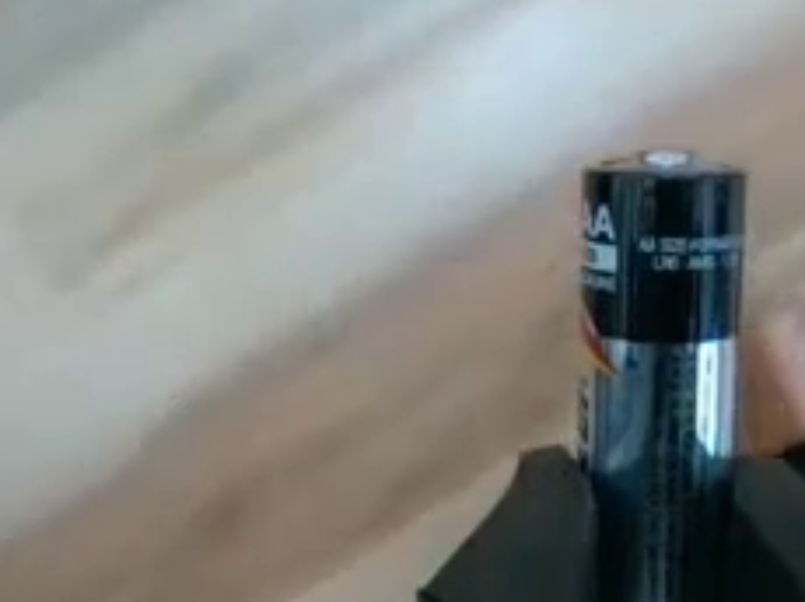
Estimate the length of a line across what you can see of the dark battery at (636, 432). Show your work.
Actual size ~ 1.3 cm
Endpoints: (578, 431), (735, 435)
Size in pixels = sqrt((735 - 578)**2 + (435 - 431)**2) = 157 px
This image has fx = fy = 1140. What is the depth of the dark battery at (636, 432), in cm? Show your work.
Distance = focal length * actual size / size in pixels = 1140 * 1.3 / 157 = 9.4 cm
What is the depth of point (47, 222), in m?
0.145
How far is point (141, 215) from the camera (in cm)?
14.5
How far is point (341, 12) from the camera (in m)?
0.143
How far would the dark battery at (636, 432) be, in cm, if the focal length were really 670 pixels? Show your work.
Distance = focal length * actual size / size in pixels = 670 * 1.3 / 157 = 5.5 cm
